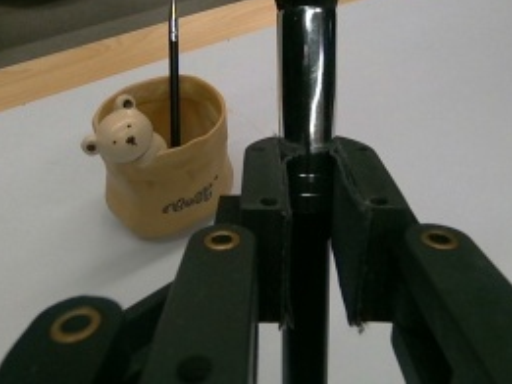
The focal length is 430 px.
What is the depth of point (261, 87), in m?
0.386
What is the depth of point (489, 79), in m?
0.401
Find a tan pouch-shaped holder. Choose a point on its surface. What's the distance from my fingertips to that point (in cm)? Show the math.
Where the fingertips would meet: at (300, 176), depth: about 11.4 cm
Tan pouch-shaped holder: at (165, 187), depth: about 24.3 cm
Forward = object depth - fingertip depth = 24.3 - 11.4 = 12.9 cm
Right of the fingertips: about -6.5 cm
Down from the fingertips: about 1.5 cm
Total distance = sqrt(forward^2 + right^2 + down^2) = sqrt(12.9^2 + (-6.5)^2 + 1.5^2) = 14.5 cm
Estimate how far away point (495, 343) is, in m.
0.049
